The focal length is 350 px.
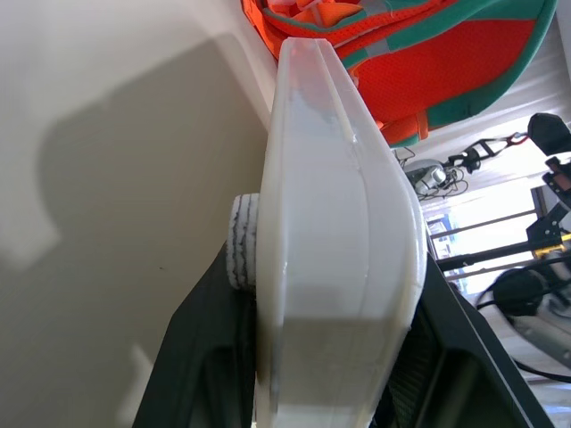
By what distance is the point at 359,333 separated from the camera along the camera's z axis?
0.198 feet

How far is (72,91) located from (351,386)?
0.111 meters

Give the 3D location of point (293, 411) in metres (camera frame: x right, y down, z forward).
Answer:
(0.002, 0.042, 0.074)

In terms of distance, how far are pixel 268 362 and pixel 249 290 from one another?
15mm

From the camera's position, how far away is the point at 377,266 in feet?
0.190

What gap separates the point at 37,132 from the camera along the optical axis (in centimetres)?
9.1

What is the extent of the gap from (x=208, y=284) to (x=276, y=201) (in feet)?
0.071

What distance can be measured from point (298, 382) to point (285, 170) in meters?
0.042

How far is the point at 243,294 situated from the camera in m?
0.066

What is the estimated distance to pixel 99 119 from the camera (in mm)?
111

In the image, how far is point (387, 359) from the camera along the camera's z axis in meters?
0.064

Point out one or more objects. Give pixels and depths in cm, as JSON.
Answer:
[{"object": "box", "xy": [331, 223], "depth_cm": 6.0}]

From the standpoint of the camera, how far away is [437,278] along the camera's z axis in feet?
0.222

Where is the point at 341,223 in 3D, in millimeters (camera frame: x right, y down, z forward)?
(10, 1, 60)

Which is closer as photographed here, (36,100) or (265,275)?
(265,275)

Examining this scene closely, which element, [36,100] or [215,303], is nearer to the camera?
[215,303]

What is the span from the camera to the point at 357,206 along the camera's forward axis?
0.206 ft

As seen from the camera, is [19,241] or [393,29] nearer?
[19,241]
